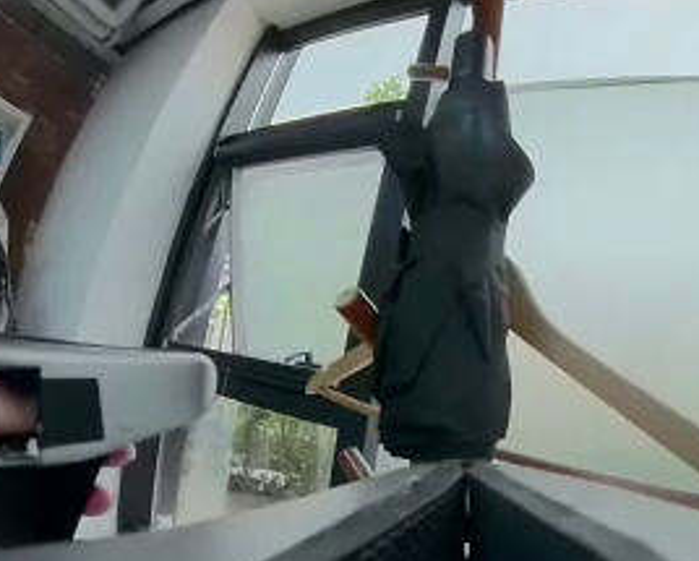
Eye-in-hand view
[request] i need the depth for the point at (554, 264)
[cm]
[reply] 80.4 centimeters.
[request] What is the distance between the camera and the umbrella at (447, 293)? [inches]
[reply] 7.3 inches.
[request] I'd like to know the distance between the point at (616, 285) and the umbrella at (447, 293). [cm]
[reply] 73.7 centimeters.
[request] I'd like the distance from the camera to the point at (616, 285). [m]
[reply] 0.709 meters.
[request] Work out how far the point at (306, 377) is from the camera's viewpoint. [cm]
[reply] 99.4 centimeters.
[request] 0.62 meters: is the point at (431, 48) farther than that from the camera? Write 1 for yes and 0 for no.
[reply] 1
